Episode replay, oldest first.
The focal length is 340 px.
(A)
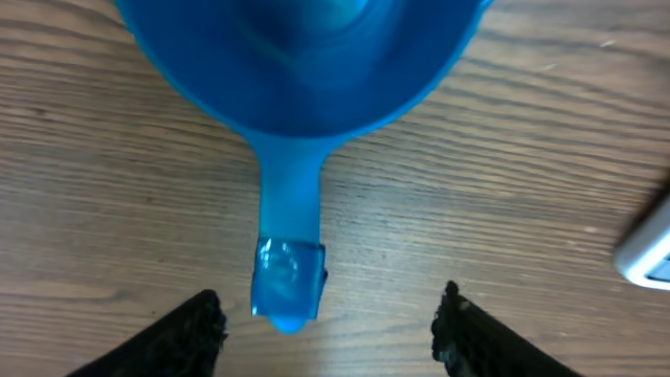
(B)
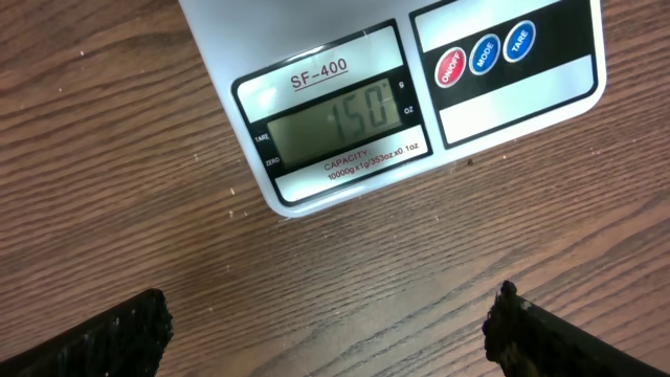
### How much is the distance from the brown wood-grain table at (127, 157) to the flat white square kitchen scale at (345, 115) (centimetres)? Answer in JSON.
{"estimate_cm": 10.3}

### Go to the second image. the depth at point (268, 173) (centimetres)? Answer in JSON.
{"estimate_cm": 14.2}

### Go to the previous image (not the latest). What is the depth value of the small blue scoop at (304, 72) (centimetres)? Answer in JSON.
{"estimate_cm": 12.3}

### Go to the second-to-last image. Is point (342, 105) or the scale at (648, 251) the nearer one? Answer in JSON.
{"estimate": "point (342, 105)"}

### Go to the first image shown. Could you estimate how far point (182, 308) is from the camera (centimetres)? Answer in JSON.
{"estimate_cm": 7.9}

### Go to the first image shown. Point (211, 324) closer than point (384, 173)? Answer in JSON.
{"estimate": true}

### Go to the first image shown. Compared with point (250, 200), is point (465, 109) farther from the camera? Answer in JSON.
{"estimate": false}

